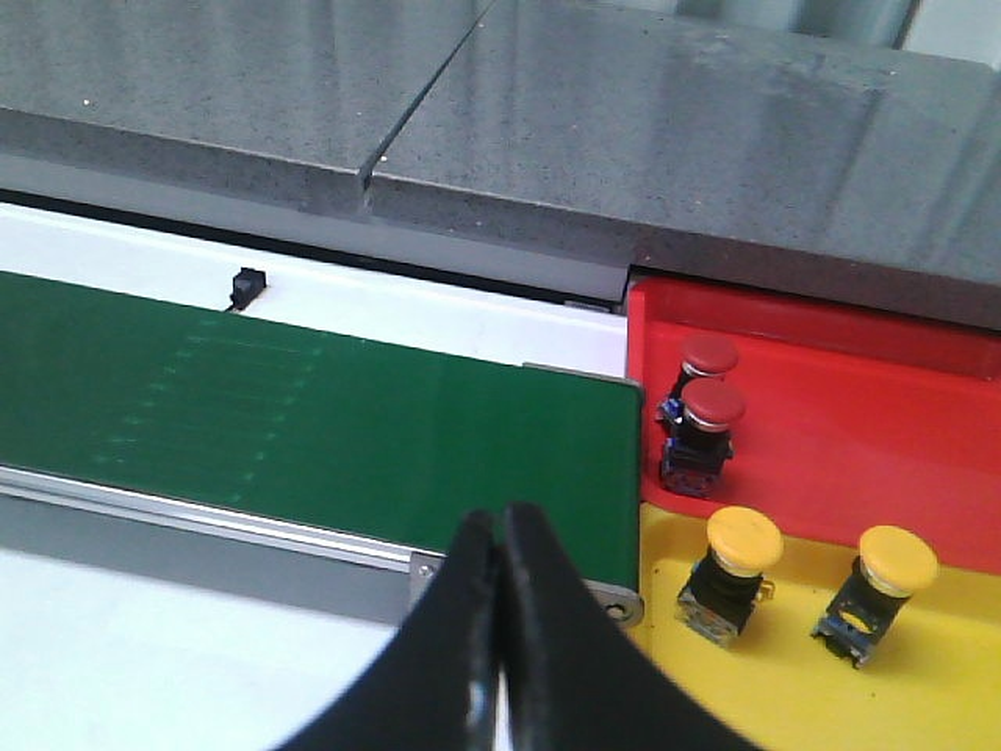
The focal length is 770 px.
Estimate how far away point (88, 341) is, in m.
0.459
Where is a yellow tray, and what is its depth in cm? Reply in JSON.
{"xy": [776, 687], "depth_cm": 40.4}
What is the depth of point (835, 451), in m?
0.547
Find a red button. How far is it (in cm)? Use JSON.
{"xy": [710, 352], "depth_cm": 49.8}
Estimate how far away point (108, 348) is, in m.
0.457
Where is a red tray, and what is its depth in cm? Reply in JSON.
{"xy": [870, 426], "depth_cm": 57.2}
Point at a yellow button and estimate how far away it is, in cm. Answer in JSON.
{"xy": [745, 538], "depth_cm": 38.3}
